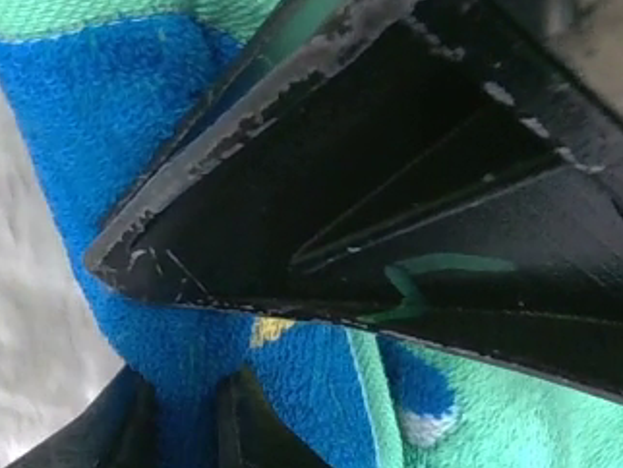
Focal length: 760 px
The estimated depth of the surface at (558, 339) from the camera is 10.5 cm.
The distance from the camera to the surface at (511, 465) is 14.4 cm.
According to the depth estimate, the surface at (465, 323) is 10.9 cm from the camera.
